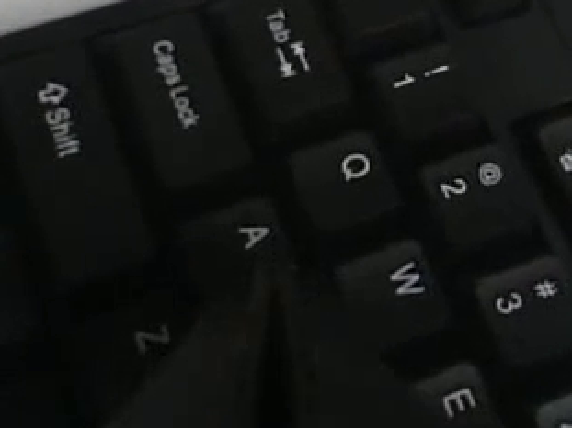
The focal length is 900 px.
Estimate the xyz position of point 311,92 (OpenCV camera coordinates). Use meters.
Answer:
(0.004, -0.019, 0.144)

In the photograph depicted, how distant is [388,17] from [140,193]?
0.166 ft

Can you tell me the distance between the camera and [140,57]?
14.2 cm

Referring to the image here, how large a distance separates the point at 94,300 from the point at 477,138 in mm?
65

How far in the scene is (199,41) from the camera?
14.5 cm

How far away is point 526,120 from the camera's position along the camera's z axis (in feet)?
0.49

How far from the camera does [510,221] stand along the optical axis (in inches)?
5.58

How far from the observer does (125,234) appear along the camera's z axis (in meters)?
0.14

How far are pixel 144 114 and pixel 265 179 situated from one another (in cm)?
2.1

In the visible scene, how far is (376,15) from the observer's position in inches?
5.86

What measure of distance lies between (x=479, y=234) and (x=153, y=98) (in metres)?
0.06

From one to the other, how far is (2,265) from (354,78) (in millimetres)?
61

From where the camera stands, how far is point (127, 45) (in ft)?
0.47

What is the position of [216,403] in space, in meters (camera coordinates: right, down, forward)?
(-0.006, 0.017, 0.083)

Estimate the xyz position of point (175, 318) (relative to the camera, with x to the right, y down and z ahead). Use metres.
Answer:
(-0.016, 0.015, 0.132)

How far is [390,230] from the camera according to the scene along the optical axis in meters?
0.14

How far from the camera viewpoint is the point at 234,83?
143 millimetres

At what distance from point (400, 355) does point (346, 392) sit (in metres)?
0.05
